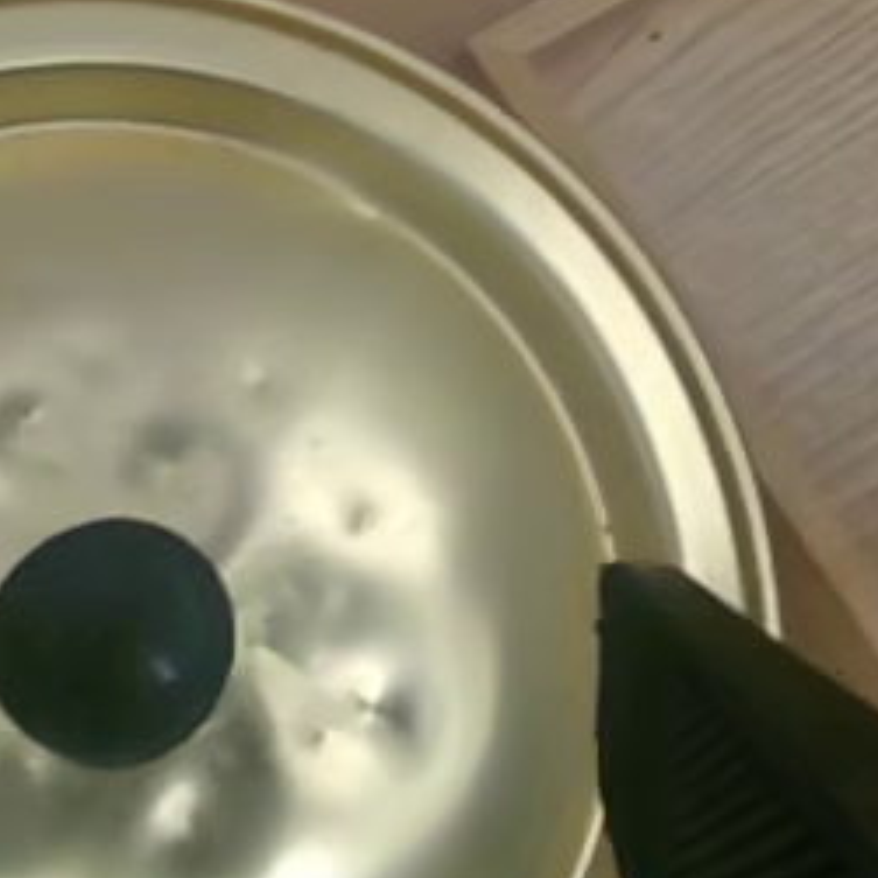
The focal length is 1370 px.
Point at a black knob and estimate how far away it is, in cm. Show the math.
Pixel: (110, 641)
Endpoints: (26, 728), (202, 552)
Span in pixels = √((202 - 26)² + (728 - 552)²) = 249 px
Actual span ≈ 2.5 cm
Distance from the camera = focal length · actual span / span in pixels = 1370 · 2.5 / 249 = 13.8 cm
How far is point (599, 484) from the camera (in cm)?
18.2
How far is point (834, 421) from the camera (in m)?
0.255
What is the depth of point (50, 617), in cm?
13.6
